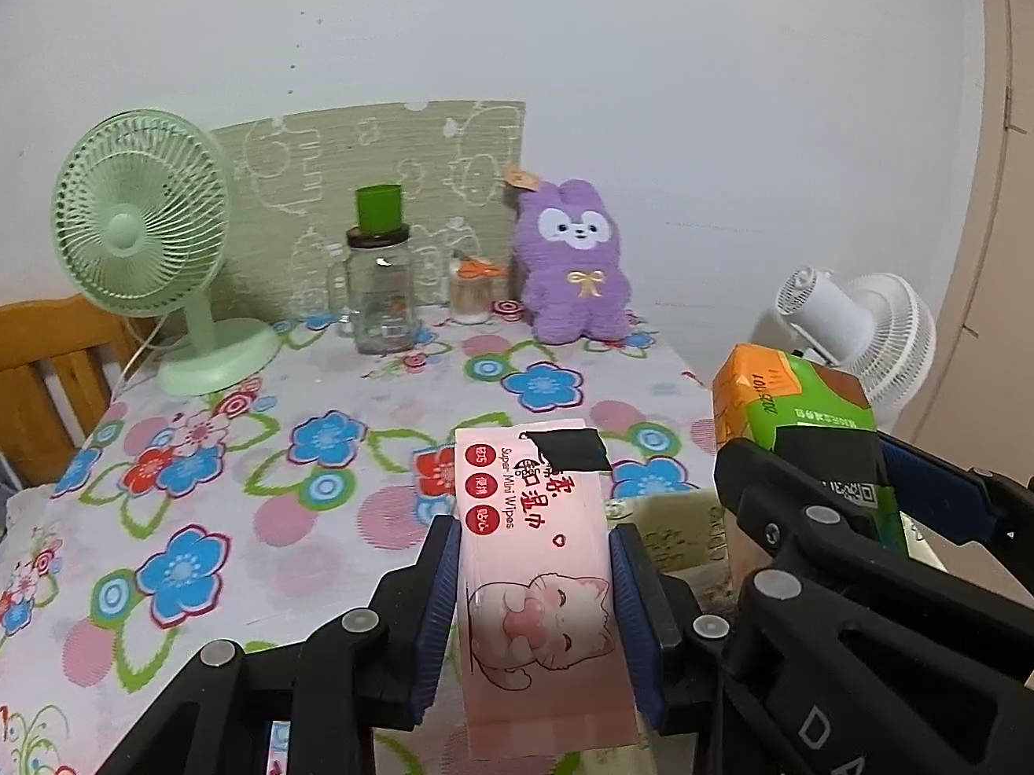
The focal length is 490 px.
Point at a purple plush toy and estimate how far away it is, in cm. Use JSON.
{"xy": [575, 288], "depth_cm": 54.9}
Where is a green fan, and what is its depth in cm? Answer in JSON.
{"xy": [139, 218], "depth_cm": 30.3}
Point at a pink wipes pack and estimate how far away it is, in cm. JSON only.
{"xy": [546, 682], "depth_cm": 9.9}
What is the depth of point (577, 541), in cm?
11.9
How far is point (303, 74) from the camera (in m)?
0.45
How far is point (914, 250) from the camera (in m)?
0.79
